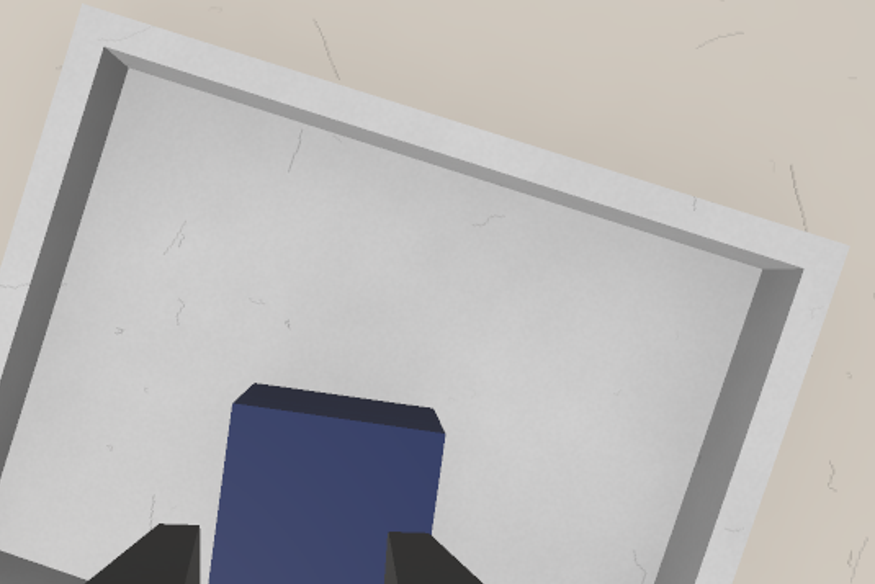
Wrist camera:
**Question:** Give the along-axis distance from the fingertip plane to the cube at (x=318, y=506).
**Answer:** 44 mm.

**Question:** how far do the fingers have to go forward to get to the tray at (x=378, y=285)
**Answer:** 84 mm.

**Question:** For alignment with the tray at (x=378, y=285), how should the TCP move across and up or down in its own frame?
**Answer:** Right by 14 mm; up by 3 mm.

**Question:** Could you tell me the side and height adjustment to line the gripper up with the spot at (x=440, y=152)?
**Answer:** Right by 22 mm; up by 29 mm.

